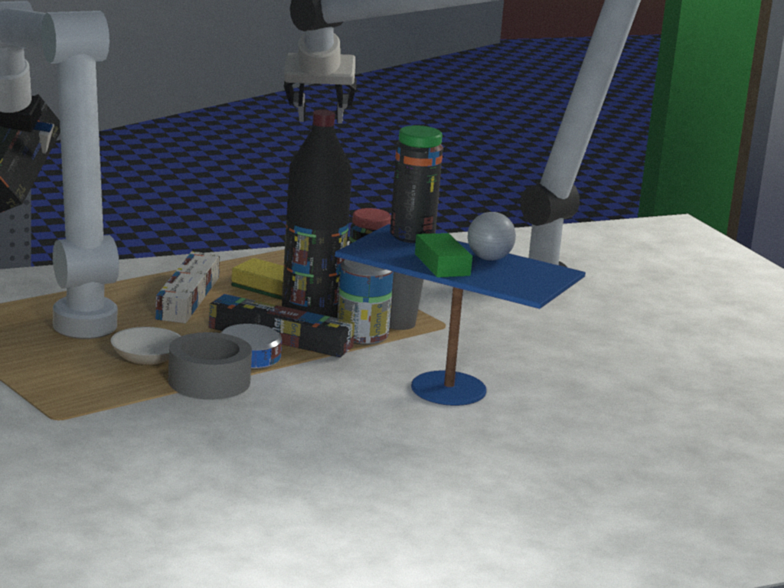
(1) With the gripper opened to 0.1 feet, will the jar at (416, 182) fit between the fingers?
Solution: no
(2) how long is the bottle at (316, 220)
A rough figure will do.
Solution: It measures roughly 1 foot.
(3) How far back from the lens is the jar at (416, 182)? A rough figure will do.
Solution: About 8 feet from the camera.
(4) Determine whether the bottle at (316, 220) is narrower than 0.62 feet.
Solution: yes
